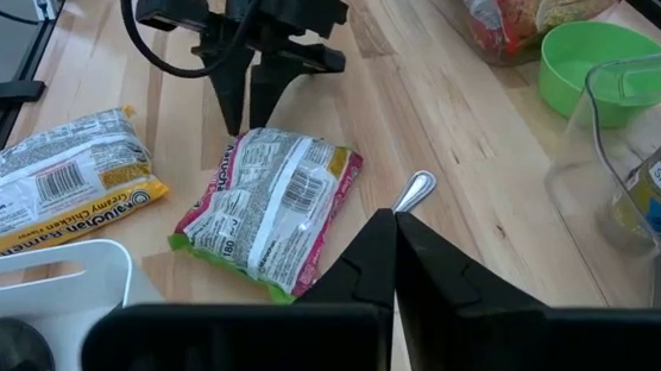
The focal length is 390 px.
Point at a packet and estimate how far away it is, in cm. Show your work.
Pixel: (255, 225)
Opposite edges: (237, 268), (304, 136)
Size in pixels = √((304 − 237)² + (268 − 136)²) = 148 px
Actual size ≈ 11.2 cm
Depth = focal length × actual size / size in pixels = 390 × 11.2 / 148 = 29.5 cm
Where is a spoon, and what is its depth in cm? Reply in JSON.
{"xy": [421, 184], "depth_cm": 33.4}
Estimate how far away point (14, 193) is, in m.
0.283
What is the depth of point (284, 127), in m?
0.378
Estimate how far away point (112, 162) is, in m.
0.306
